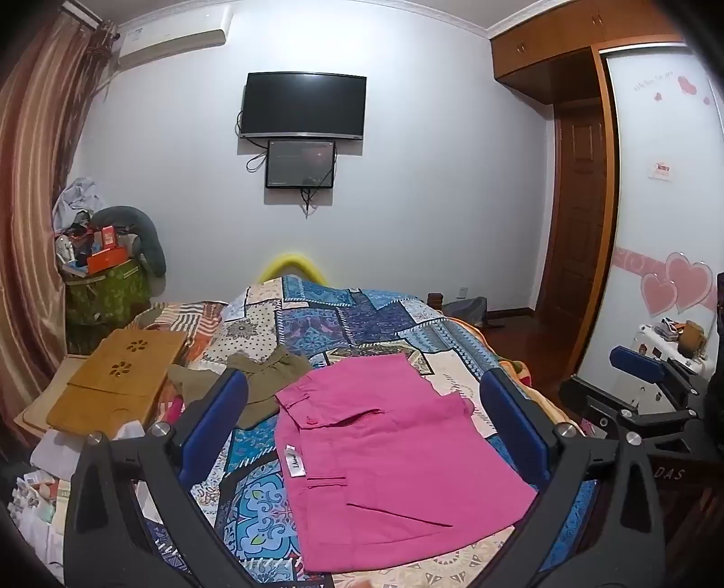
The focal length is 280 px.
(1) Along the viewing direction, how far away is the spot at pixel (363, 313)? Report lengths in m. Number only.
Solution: 0.909
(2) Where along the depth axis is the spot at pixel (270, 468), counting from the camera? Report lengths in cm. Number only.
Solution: 30.4
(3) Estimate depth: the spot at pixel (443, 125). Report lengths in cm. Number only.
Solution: 160.8
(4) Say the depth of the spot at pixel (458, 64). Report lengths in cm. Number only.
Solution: 144.3
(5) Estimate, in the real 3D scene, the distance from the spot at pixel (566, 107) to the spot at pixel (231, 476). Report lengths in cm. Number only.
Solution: 296.5
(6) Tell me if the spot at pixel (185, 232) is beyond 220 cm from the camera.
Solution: no
